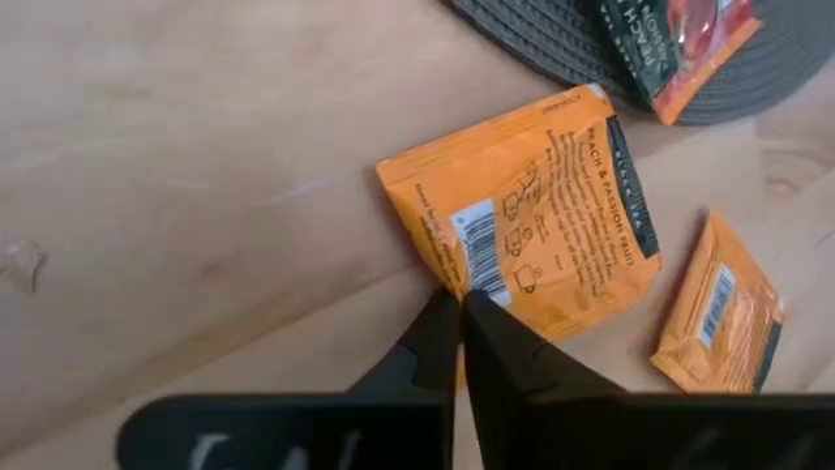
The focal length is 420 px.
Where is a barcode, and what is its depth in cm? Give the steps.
Position in the image: (482, 248)
Opposite edges: (471, 207), (488, 293)
Size in the image = sqrt((488 - 471)^2 + (293 - 207)^2) = 88 px
Physical size: about 2.1 cm
Depth = focal length * physical size / size in the image = 420 * 2.1 / 88 = 10.0 cm
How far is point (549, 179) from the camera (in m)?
0.105
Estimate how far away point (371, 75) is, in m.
0.090
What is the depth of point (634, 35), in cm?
11.7
